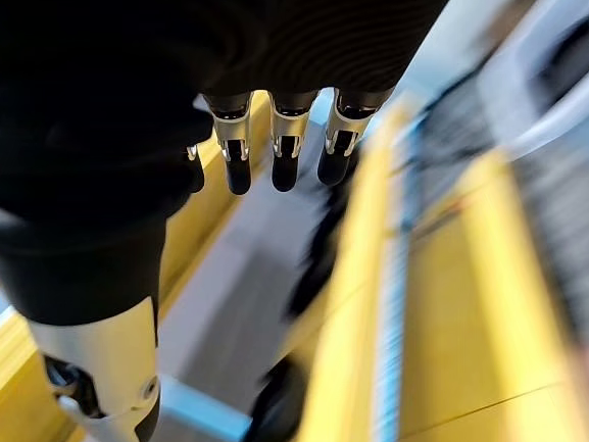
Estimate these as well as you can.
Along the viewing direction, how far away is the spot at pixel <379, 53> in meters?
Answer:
0.080
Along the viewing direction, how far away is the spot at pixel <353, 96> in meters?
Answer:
0.119
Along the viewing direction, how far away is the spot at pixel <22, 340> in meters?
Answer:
0.233
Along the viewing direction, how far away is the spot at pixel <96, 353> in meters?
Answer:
0.059
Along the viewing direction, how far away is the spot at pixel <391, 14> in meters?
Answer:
0.072
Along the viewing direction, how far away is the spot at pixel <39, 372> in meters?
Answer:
0.240
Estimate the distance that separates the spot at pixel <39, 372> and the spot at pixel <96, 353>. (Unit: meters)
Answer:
0.265
